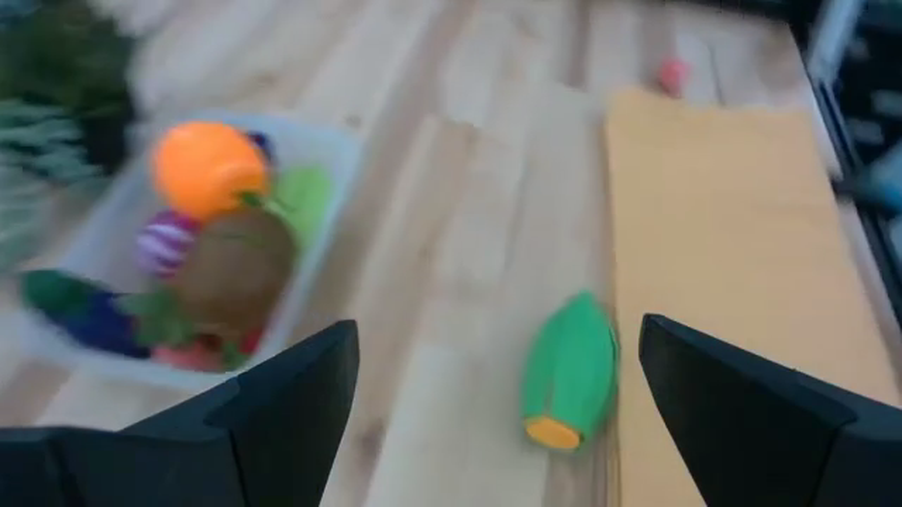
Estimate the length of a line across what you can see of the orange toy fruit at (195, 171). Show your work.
True span: about 5.2 cm
Edge pixels: (157, 188), (254, 146)
Apparent span = sqrt((254 - 157)^2 + (188 - 146)^2) = 106 px
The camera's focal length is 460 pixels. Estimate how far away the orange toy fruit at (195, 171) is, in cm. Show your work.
Distance = focal length * true span / apparent span = 460 * 5.2 / 106 = 22.6 cm
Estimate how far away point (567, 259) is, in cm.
32.0
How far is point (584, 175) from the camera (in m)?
0.368
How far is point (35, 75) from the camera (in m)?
0.254
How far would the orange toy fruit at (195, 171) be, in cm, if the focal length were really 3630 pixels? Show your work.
Distance = focal length * true span / apparent span = 3630 * 5.2 / 106 = 178.1 cm
